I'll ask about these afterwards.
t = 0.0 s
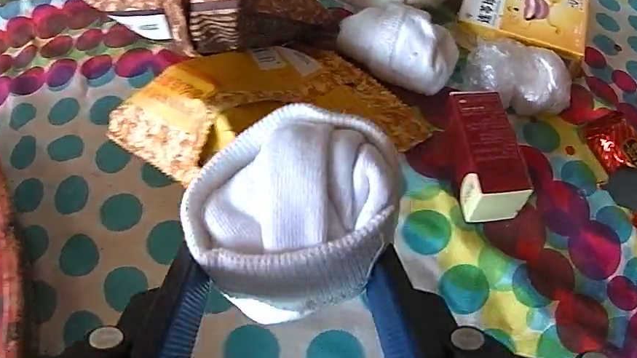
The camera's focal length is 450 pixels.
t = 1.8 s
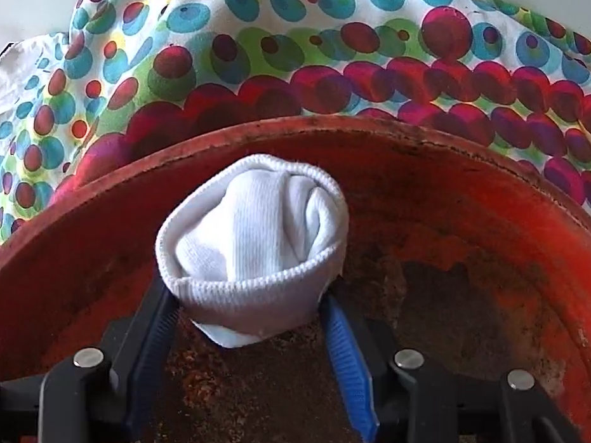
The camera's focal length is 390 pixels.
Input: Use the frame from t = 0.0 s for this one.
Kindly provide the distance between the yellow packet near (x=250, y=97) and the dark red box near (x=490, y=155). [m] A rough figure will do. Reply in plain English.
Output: Estimated: 0.12 m.
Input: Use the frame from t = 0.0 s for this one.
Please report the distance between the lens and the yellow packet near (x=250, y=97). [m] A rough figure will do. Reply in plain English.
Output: Its depth is about 0.20 m.
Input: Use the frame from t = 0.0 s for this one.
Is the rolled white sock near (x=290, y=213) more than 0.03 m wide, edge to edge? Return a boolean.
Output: true
